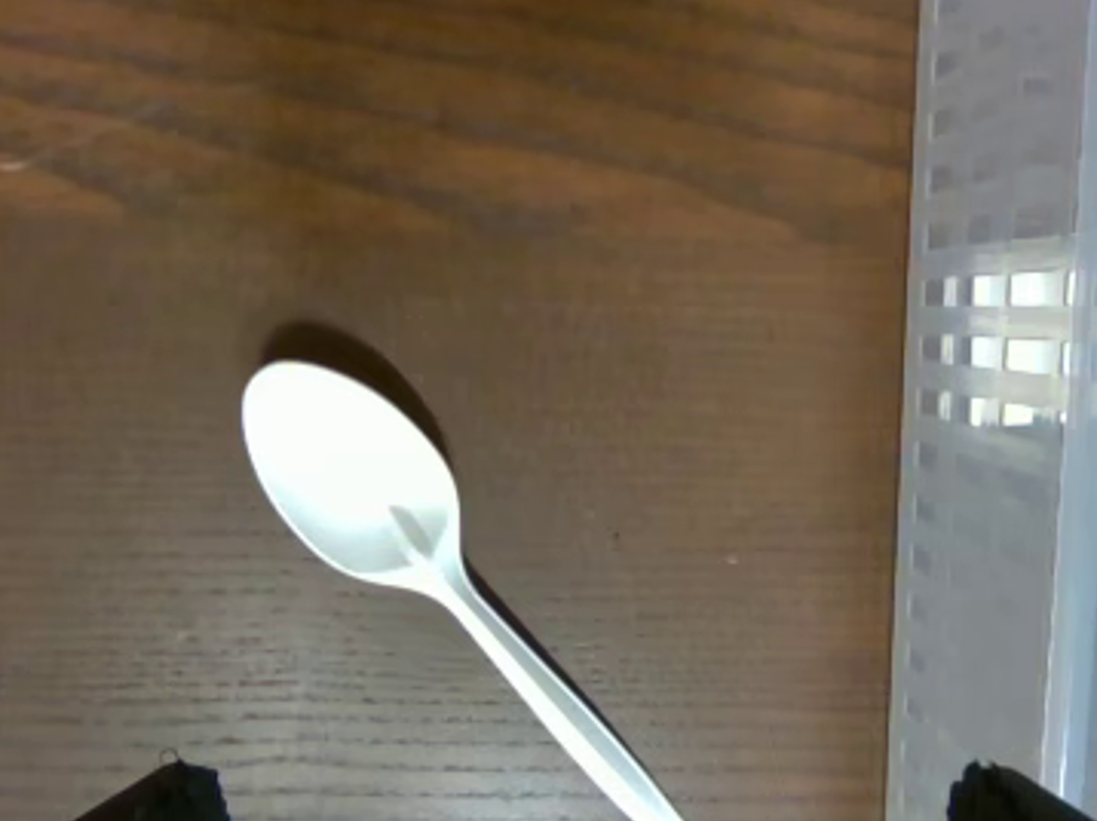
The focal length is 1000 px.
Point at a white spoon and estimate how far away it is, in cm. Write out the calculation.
Pixel: (356, 476)
Edge pixels: (255, 379), (639, 763)
Span in the image = sqrt((639 - 255)^2 + (763 - 379)^2) = 543 px
Actual span ≈ 13.9 cm
Depth = focal length * actual span / span in the image = 1000 * 13.9 / 543 = 25.6 cm
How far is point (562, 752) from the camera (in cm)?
26.2
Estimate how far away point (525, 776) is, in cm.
26.1
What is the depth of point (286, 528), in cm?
24.0
